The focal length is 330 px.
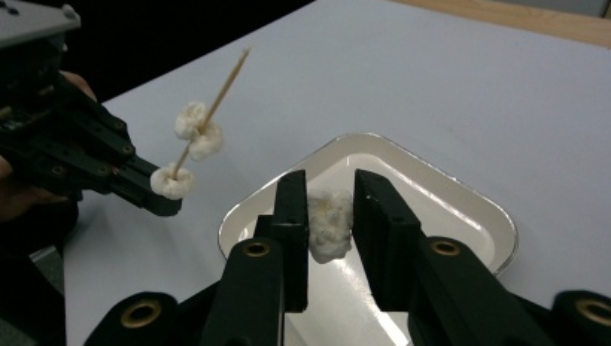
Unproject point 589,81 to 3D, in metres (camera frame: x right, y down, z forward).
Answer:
(0.240, -0.077, 0.275)

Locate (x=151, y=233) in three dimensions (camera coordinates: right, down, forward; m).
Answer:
(-0.129, 0.050, 0.268)

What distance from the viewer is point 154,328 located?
5.2cm

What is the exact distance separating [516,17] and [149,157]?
0.472 metres

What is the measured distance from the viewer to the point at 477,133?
263 mm

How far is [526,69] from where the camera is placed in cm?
30.5

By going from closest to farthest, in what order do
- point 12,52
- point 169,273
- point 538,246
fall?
point 12,52 → point 538,246 → point 169,273

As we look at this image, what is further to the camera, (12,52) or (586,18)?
(586,18)

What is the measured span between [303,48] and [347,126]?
19.3cm

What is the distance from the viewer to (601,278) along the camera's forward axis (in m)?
0.172

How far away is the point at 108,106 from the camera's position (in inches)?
17.93

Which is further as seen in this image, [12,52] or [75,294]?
[75,294]

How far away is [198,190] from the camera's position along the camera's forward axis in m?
0.292

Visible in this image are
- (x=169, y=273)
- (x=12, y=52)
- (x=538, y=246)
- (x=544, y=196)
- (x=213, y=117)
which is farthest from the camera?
(x=213, y=117)

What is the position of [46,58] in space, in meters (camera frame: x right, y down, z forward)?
(-0.147, -0.065, 0.182)

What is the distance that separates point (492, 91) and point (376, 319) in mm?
233

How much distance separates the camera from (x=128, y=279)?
24.0 centimetres

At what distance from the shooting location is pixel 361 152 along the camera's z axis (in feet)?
0.892

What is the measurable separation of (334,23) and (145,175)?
1.259 ft

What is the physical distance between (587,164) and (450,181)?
9.6cm

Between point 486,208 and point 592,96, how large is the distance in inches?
6.34

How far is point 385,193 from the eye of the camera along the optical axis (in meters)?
0.084

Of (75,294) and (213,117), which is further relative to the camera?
(213,117)
